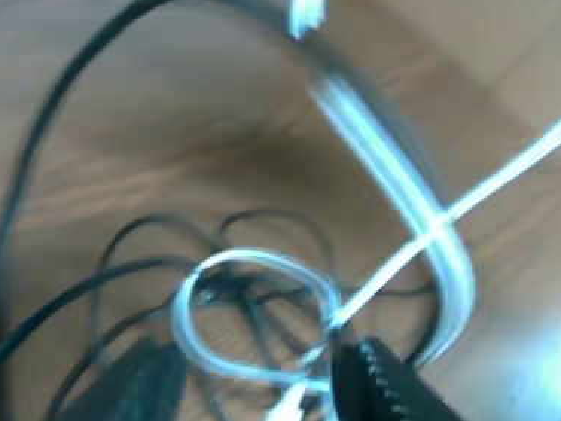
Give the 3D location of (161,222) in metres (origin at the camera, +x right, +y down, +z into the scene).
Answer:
(-0.097, 0.009, 0.391)

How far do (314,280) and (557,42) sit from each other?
0.597m

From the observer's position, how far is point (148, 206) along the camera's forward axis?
0.395 m

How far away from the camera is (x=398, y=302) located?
450mm

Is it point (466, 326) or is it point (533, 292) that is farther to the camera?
point (533, 292)

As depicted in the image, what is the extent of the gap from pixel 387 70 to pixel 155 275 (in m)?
0.511

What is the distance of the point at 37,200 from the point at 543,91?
2.496 ft

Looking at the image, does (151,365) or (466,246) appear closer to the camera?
(151,365)

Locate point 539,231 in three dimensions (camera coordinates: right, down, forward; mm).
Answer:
(330, 26, 629)

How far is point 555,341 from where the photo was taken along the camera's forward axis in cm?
51.2

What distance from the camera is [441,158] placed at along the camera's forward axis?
0.634 meters

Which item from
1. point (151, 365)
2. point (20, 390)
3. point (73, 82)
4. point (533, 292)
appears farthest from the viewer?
point (533, 292)

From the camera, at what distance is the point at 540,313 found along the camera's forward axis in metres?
0.530

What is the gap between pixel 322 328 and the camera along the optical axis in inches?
15.68

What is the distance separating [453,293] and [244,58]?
35.6cm

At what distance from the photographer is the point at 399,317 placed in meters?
0.441

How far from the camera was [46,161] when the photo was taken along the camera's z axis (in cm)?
37.9

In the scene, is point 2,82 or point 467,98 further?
point 467,98

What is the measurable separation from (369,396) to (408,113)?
626mm

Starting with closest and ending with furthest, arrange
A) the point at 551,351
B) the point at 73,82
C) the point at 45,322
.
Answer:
the point at 45,322, the point at 73,82, the point at 551,351

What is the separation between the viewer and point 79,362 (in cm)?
30.3

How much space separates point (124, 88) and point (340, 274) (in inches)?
10.76

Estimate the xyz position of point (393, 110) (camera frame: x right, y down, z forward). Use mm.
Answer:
(152, -136, 657)
